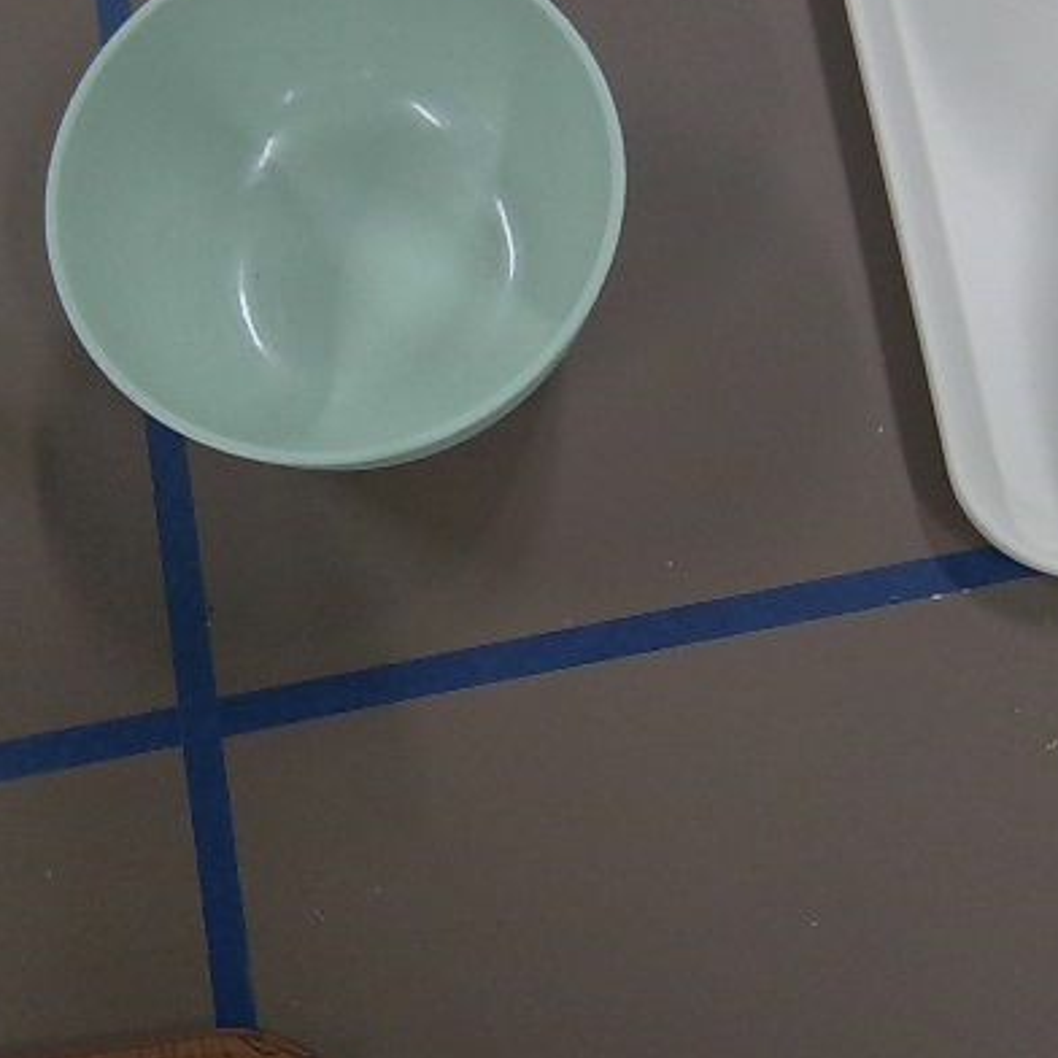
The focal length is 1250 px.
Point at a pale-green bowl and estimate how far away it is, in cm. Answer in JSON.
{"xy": [333, 206], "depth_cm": 33.7}
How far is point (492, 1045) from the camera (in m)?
0.302
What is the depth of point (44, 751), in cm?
32.2
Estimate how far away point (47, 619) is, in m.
0.329
